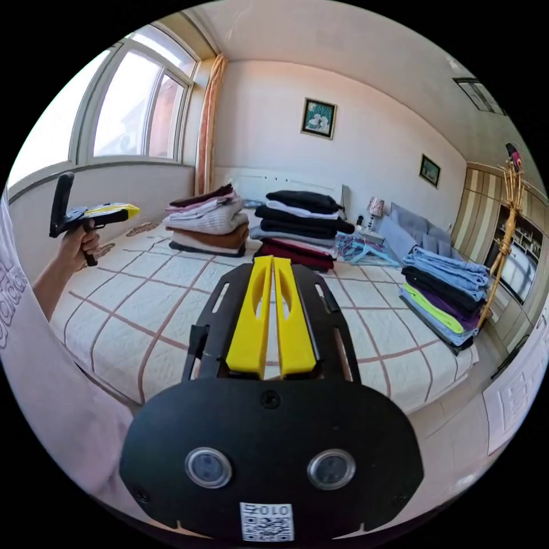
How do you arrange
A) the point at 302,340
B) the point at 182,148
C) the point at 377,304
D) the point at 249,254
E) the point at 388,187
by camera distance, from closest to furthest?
the point at 302,340, the point at 377,304, the point at 249,254, the point at 182,148, the point at 388,187

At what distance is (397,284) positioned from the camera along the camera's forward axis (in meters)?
0.72

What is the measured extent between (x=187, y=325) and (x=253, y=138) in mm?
2336

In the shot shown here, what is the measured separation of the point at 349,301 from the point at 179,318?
21.60 inches

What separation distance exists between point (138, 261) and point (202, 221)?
34.9cm

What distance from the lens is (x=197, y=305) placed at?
1.381ft

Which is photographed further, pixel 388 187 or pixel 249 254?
pixel 388 187

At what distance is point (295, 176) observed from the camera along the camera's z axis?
1887 mm

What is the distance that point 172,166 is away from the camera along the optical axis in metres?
1.15

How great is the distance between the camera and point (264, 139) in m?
1.61

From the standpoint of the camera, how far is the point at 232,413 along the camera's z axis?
0.132 ft

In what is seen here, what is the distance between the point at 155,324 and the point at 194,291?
0.16 metres

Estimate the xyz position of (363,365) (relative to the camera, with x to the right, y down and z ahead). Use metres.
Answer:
(0.218, 0.209, 0.330)

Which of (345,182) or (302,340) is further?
(345,182)

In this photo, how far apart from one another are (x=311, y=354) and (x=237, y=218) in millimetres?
729

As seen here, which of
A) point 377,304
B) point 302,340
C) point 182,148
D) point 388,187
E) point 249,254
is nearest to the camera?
point 302,340

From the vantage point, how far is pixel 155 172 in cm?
94.5

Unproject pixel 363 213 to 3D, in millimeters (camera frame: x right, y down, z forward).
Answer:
(1356, -1036, 2116)

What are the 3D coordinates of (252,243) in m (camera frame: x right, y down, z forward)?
(-0.124, -0.200, 0.839)

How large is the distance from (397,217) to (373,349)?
7.609 ft

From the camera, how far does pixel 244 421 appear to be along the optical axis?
3.8 cm

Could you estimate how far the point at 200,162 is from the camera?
150.5cm

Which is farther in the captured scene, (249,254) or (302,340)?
(249,254)
